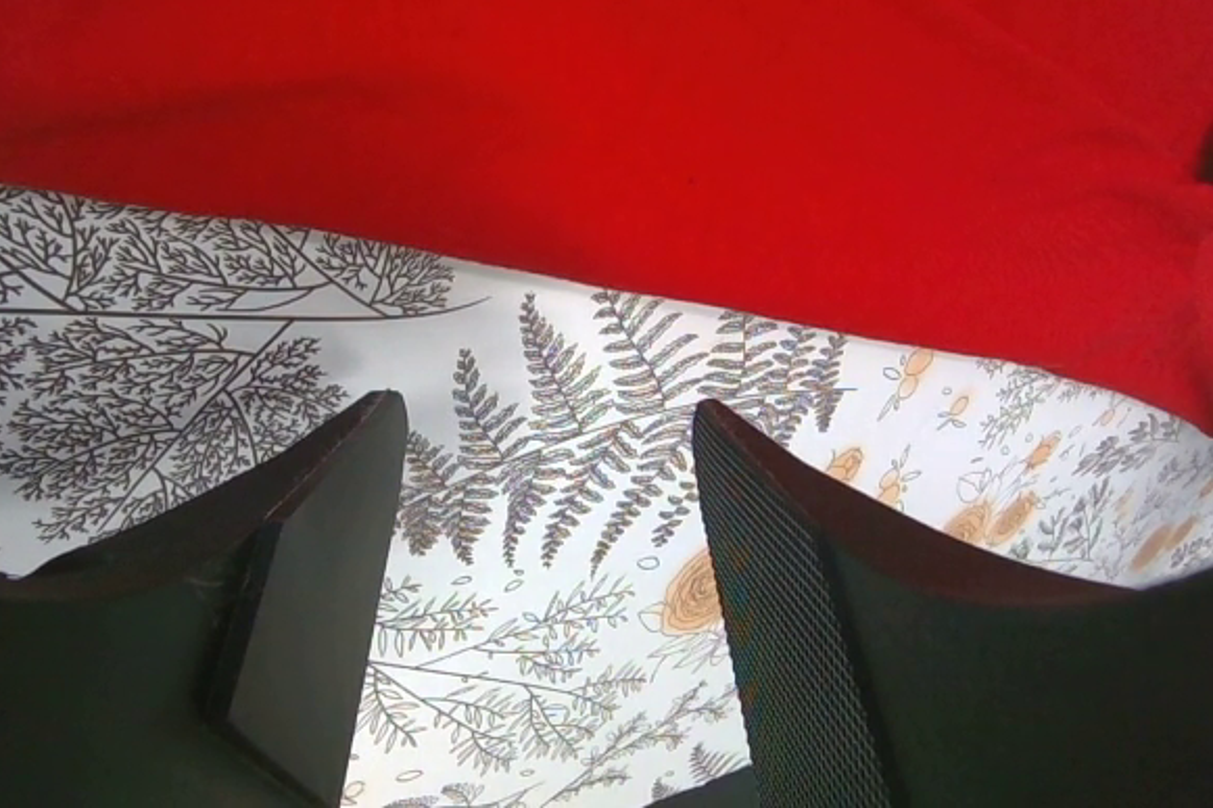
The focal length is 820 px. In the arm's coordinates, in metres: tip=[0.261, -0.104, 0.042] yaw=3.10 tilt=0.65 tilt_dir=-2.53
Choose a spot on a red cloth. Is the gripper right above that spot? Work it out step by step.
Red cloth: pixel (879, 72)
Going straight down, the gripper lands at: (473, 344)
Gap right in the image ≈ 0.095 m
Gap up in the image ≈ 0.047 m
Image right, in the arm's axes = (cos(yaw), sin(yaw)) = (cos(3.10), sin(3.10)) = (-0.999, 0.042)
Image up, in the arm's axes = (-sin(yaw), cos(yaw)) = (-0.042, -0.999)
Move = gap right × image right + gap up × image up = 0.095 × (-0.999, 0.042) + 0.047 × (-0.042, -0.999) = (-0.097, -0.043) m
Target = tip + move = (0.261, -0.104) + (-0.097, -0.043) = (0.164, -0.147) m
Distance to move = √((-0.097)² + (-0.043)²) = 0.106 m
Lined up (within 0.02 m)? 0.106 ≥ 0.02, so no
